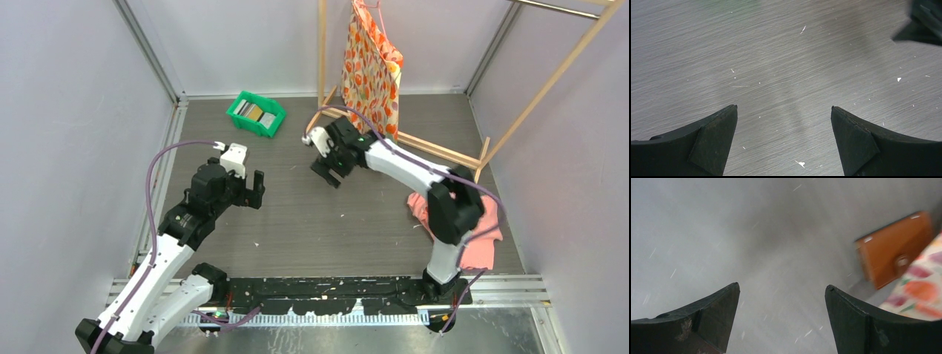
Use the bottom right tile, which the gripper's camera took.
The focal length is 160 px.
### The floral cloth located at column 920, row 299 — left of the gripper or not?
No

